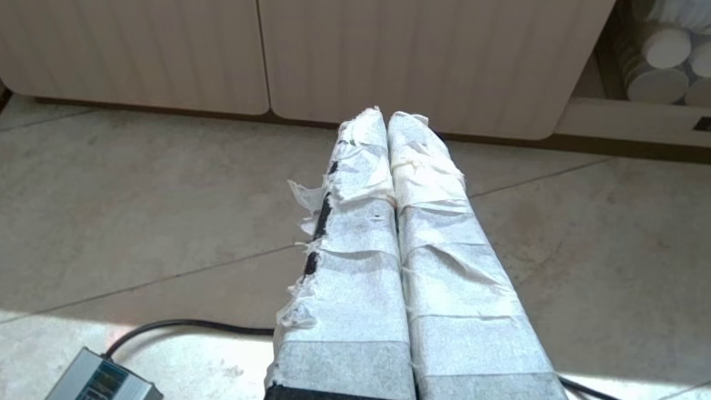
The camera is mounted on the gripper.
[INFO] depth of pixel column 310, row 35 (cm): 76.7
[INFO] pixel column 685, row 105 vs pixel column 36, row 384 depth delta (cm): 14.4
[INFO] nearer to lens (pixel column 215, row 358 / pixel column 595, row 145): pixel column 215, row 358
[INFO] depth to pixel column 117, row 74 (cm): 86.3
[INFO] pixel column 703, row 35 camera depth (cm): 79.5
